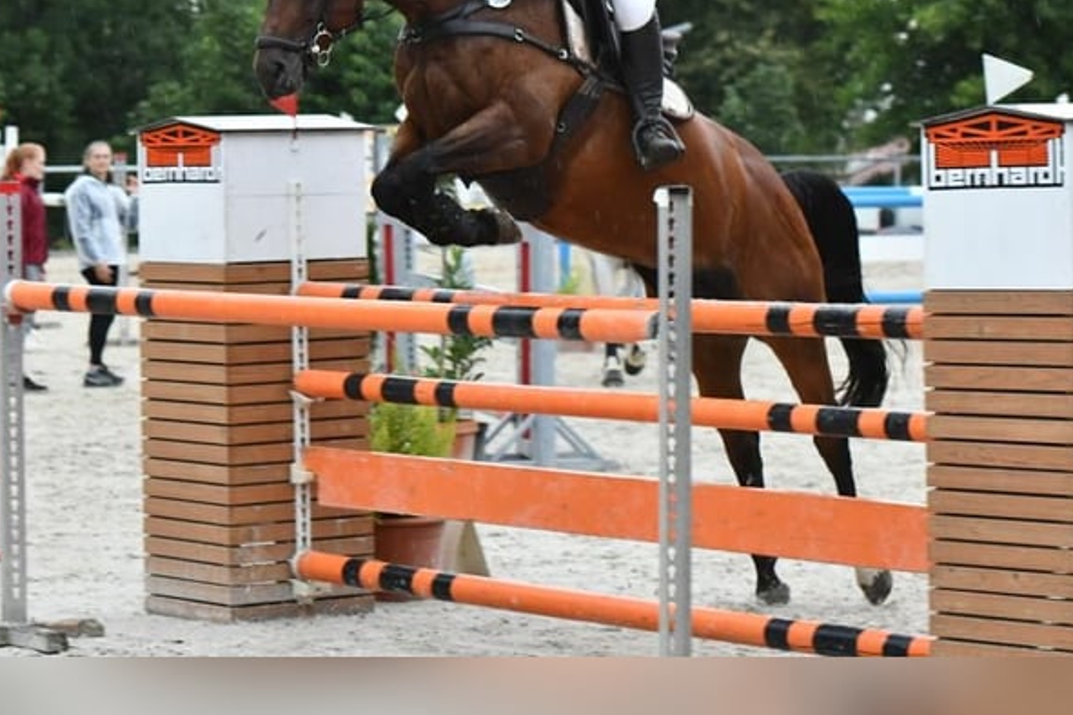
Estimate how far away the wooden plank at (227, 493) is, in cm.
1079.1
